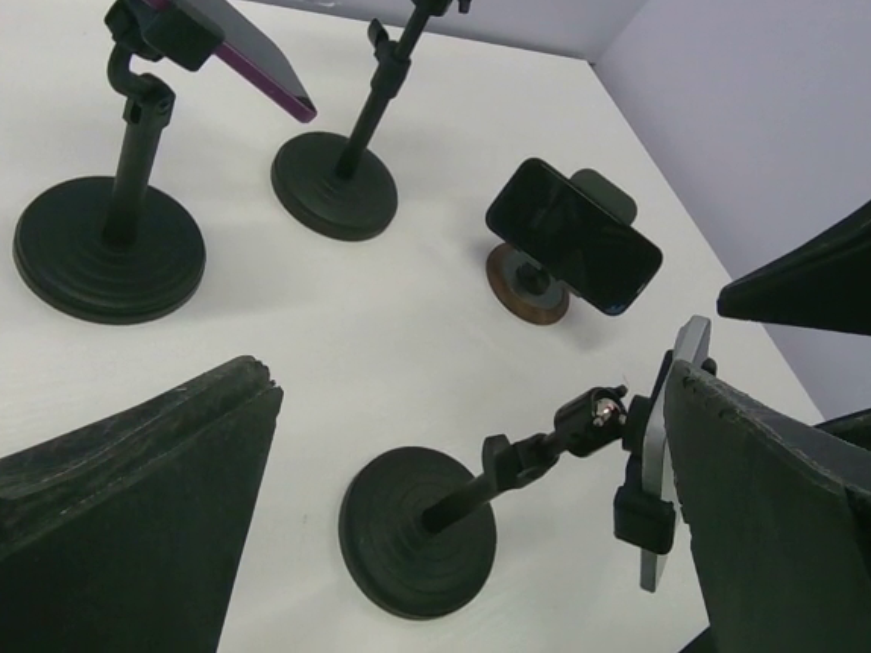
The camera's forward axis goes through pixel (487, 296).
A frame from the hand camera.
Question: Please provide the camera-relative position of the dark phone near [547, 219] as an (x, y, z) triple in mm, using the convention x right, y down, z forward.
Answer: (52, -66, 567)

